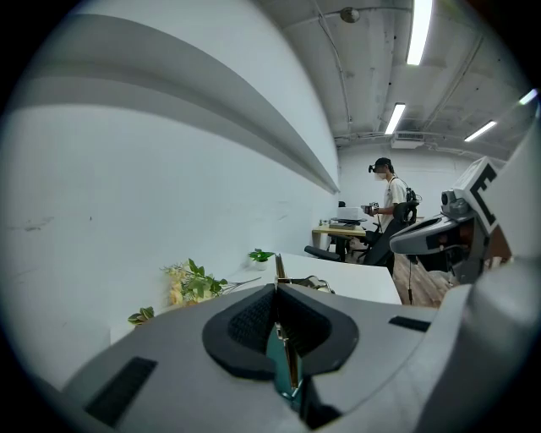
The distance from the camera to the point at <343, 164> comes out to 3659 mm.
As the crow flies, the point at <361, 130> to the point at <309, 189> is 3192 mm.
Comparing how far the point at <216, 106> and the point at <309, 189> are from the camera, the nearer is the point at <216, 106>.
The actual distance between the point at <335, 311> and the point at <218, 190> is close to 477 mm.
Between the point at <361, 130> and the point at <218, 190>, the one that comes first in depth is the point at <218, 190>.
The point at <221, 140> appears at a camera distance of 434 mm.
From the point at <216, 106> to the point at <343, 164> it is 4331 mm.
